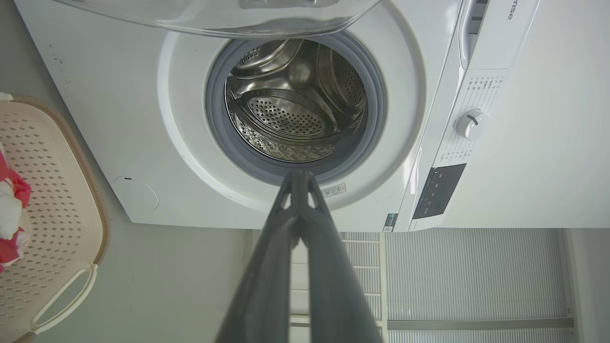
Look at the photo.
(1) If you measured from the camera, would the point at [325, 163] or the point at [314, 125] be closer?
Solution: point at [325, 163]
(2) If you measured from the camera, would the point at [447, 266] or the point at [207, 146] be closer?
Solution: point at [207, 146]
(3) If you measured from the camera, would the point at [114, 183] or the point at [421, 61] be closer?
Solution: point at [421, 61]
